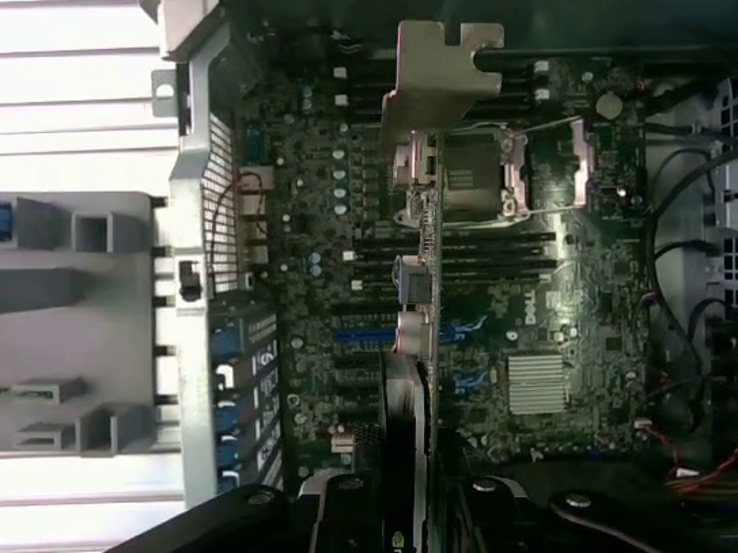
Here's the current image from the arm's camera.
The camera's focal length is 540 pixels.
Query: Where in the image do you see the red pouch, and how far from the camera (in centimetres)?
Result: No red pouch in this image
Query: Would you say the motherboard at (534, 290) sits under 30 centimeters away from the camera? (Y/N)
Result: N
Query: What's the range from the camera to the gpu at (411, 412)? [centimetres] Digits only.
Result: 13.9
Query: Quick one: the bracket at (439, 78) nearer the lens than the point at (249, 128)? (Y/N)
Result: Y
